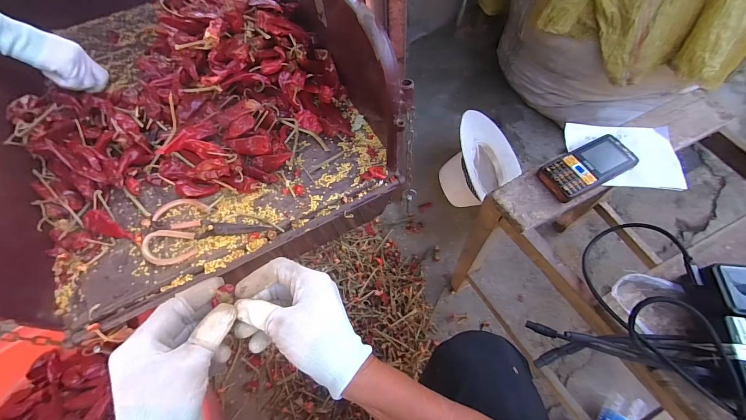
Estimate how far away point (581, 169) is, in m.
0.42
